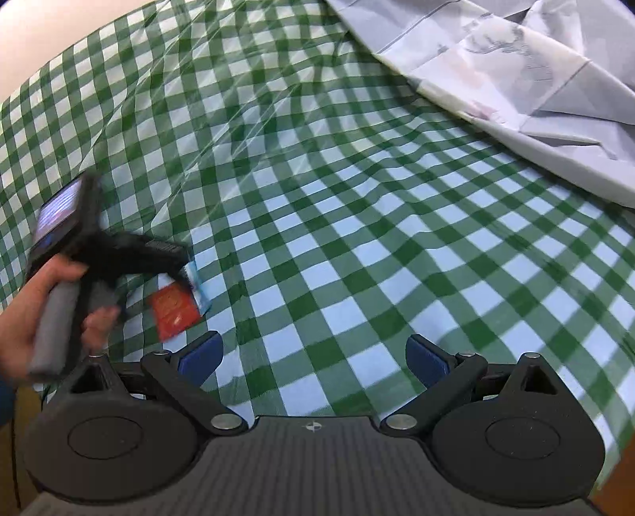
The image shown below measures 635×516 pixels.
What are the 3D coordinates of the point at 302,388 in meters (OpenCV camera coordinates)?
(-0.009, 0.092, 0.210)

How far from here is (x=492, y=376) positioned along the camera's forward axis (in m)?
0.076

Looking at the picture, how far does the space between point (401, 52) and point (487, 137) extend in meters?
0.230

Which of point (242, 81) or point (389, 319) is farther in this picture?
point (242, 81)

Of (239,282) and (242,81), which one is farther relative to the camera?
(242,81)

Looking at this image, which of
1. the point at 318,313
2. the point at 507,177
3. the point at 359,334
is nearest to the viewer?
the point at 359,334

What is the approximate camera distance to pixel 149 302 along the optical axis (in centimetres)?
32.7

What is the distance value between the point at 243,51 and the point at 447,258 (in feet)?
1.501

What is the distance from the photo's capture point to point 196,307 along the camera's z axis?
29.5 centimetres

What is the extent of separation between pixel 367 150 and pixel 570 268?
0.354m

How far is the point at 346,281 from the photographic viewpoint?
11.06 inches

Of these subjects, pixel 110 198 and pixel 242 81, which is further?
pixel 242 81

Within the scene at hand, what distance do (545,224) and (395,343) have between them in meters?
0.231

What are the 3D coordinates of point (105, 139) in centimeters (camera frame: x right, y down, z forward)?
(-32.5, -19.5, 34.7)

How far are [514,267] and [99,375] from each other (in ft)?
1.011

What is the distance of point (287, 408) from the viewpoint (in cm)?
20.0

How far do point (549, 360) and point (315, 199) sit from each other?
33.4 cm

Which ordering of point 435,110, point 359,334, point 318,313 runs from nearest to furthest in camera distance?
point 359,334 → point 318,313 → point 435,110

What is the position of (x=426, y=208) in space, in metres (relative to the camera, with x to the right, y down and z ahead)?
(0.131, -0.067, 0.329)

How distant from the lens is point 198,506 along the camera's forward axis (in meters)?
0.032

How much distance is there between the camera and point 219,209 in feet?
1.368

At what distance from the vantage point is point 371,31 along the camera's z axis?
43.7 cm

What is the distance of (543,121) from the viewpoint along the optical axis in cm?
39.3
